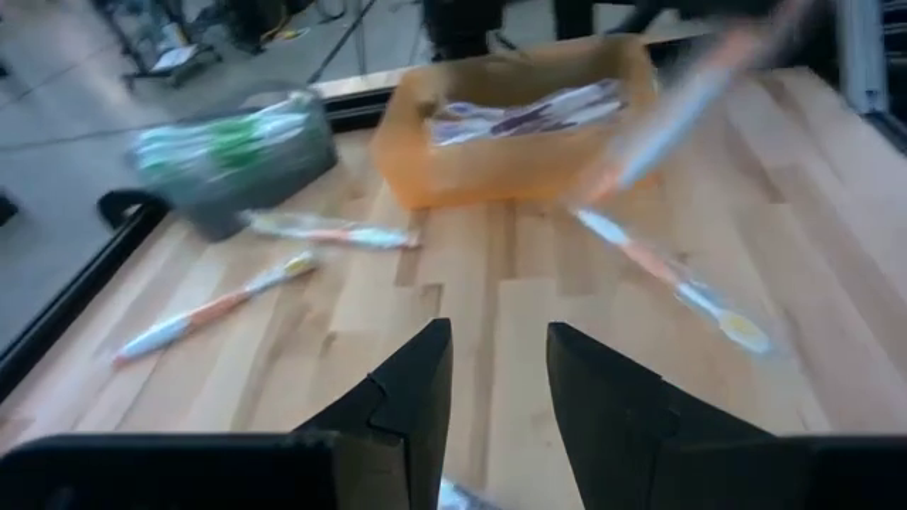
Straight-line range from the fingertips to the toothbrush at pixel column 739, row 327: 24 centimeters.
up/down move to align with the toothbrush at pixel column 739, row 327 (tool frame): Down by 8 centimeters.
